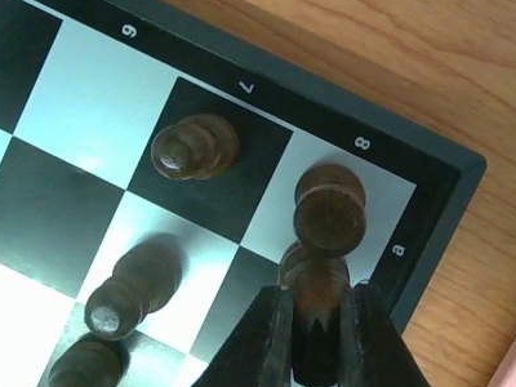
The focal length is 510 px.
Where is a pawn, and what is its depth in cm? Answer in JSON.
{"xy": [146, 277], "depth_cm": 11.2}
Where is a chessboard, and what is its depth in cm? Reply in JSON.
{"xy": [45, 71], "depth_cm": 12.4}
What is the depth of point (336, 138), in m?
0.124
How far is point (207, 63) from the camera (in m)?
0.123
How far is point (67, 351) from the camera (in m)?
0.126
